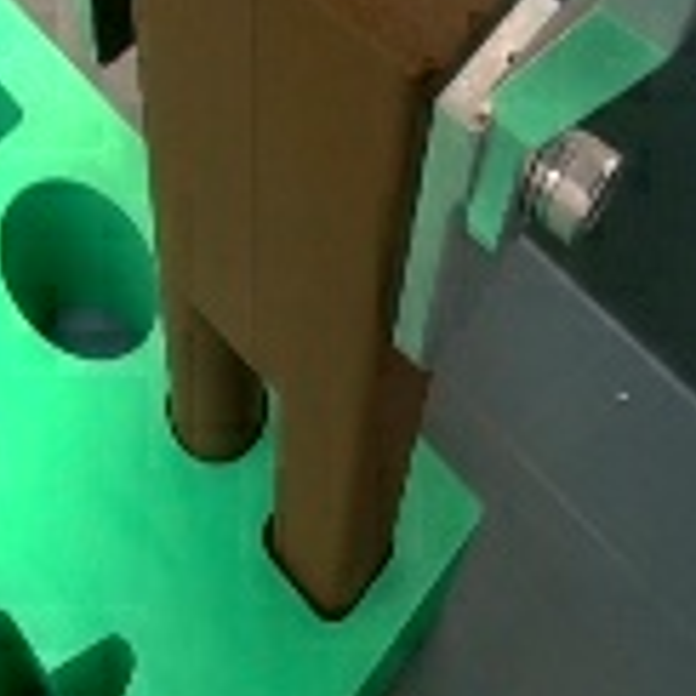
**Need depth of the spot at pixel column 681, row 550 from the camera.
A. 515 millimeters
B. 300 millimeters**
B.

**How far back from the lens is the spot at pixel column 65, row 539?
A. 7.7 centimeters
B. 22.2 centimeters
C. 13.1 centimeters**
B.

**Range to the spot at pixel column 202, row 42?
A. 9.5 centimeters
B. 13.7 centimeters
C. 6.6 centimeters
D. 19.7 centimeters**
B.

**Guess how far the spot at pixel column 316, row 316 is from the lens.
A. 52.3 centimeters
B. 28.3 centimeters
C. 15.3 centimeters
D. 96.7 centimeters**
C.

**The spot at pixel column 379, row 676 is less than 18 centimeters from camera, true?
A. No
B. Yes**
A.

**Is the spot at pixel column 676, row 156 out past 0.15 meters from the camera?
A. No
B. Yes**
B.

